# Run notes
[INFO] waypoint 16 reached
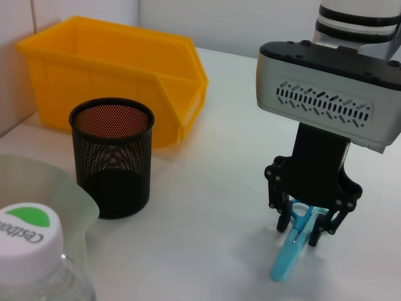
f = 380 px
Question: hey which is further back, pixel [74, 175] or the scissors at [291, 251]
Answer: pixel [74, 175]

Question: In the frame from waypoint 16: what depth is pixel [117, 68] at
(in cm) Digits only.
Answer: 44.7

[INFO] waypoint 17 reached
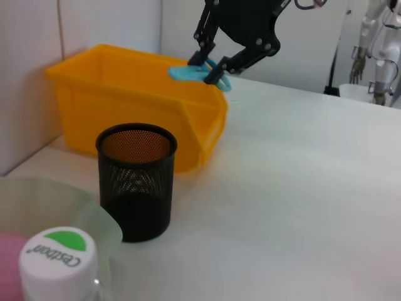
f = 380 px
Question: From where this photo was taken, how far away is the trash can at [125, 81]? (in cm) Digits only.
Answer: 60.6

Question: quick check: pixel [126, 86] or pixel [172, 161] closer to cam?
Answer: pixel [172, 161]

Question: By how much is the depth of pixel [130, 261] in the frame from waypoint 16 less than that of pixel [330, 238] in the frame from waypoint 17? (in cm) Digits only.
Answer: 8.1

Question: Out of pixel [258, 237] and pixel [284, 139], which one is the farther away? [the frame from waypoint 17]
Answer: pixel [284, 139]

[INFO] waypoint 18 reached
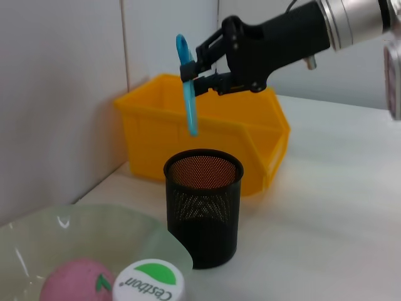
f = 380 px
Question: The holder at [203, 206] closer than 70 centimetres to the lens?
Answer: yep

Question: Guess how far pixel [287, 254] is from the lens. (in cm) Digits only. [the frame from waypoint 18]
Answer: 42.9

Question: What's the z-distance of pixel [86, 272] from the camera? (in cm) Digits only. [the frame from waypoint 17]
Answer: 16.0

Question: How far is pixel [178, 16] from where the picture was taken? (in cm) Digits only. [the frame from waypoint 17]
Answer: 88.7

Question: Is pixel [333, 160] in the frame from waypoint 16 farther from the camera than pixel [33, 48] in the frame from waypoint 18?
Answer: nope

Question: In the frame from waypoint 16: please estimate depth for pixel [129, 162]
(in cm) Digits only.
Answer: 37.4

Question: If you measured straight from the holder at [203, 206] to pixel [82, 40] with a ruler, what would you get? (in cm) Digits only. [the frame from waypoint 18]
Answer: 25.6

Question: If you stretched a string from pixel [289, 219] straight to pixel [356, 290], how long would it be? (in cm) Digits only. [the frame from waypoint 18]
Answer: 11.9

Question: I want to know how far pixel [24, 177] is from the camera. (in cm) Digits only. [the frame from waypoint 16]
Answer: 38.9

